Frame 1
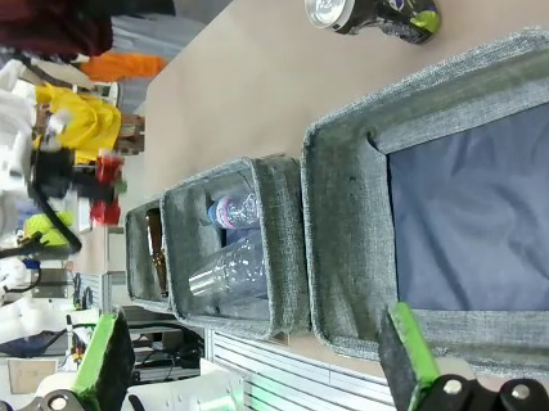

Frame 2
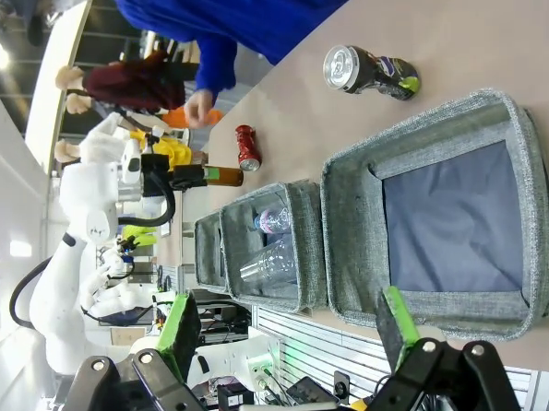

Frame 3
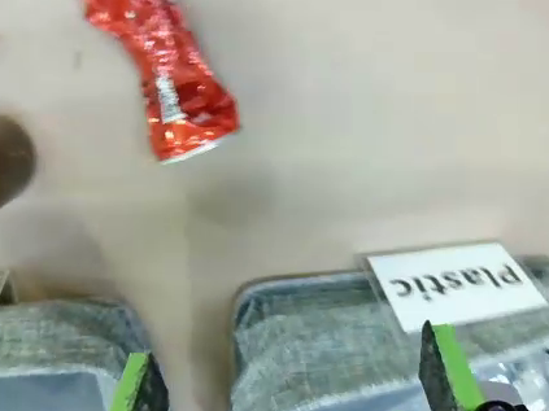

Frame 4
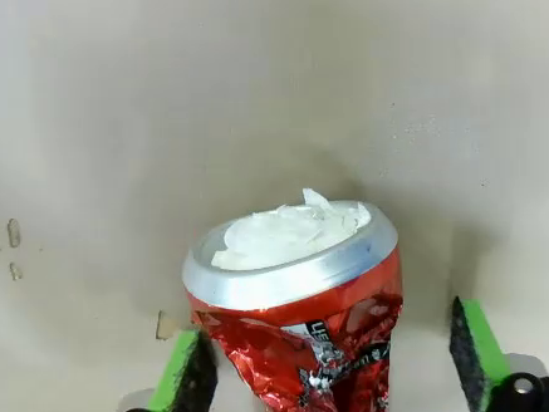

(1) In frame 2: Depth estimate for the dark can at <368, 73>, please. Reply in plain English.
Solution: The depth is 364 mm.
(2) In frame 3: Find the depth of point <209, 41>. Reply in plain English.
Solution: Around 268 mm.
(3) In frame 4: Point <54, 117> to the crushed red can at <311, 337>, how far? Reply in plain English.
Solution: 88 mm
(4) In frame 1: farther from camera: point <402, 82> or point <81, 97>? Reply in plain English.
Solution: Point <81, 97> is the more distant one.
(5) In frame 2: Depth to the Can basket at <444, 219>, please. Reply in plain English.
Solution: It's 368 mm away.
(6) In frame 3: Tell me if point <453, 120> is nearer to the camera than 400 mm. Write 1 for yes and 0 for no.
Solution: 1
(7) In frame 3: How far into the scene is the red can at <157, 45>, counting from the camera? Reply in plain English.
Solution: 224 mm from the camera.
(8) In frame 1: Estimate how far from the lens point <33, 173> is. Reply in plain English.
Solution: Its depth is about 675 mm.
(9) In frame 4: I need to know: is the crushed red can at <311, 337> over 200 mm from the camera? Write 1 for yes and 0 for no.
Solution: 0
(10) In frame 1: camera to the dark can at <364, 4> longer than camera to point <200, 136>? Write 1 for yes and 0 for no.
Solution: 0
